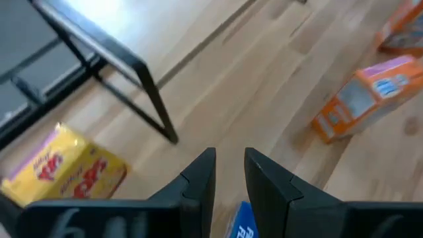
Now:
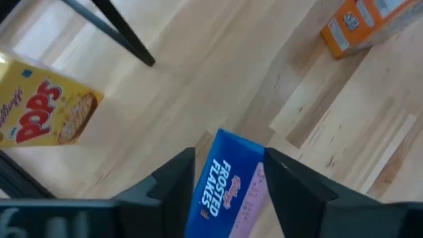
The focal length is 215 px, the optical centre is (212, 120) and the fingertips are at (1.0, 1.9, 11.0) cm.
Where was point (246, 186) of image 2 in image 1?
out of view
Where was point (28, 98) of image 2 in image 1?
[86, 171]
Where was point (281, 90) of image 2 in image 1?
[286, 166]
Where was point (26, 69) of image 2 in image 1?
[93, 148]
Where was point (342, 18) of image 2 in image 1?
[326, 115]
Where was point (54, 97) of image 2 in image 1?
[101, 169]
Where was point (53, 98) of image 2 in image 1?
[100, 171]
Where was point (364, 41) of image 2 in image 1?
[345, 132]
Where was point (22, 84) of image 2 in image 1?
[87, 159]
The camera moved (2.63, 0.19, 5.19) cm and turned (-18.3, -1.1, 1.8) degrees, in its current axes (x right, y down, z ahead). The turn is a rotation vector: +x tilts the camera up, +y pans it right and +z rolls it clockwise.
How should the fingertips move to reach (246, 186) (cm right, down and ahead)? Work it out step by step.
Match in image 1: out of view, so can't triangulate
Depth by eye ≈ 12.8 cm
Right of the camera = (x − centre x) × depth ÷ focal length = (246 − 212) × 12.8 ÷ 215 = 2.0 cm
Down from the camera = (y − centre y) × depth ÷ focal length = (186 − 120) × 12.8 ÷ 215 = 3.9 cm
From the fingertips = (right, down, depth) − fingertips = (2.0, 3.9, 12.8) − (1.0, 1.9, 11.0) = (1.0, 2.0, 1.8) cm
Between the fingers? no
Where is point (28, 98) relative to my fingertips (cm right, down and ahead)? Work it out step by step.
Match in image 1: (86, 171)
Lens distortion: small
Without the rotation = (86, 171) rotated by (18.3, 1.1, -1.8) degrees = (95, 105)
Parallax in x = 95 − 28 = 67 px
Pixels from centre = 95 − 212 = -117 px
Depth = (focal length × move right − pixels from centre × move ahead) ÷ parallax = (215 × 2.63 − (-117) × 5.19) ÷ 67 = (565.45 − (-607.23)) ÷ 67 = 1172.68 ÷ 67 = 17.5 cm
Right of the camera ≈ -15.3 cm
Down from the camera ≈ -1.8 cm
From the fingertips = (right, down, depth) − fingertips = (-15.3, -1.8, 17.5) − (1.0, 1.9, 11.0) = (-16.3, -3.7, 6.5) cm
Between the fingers? no
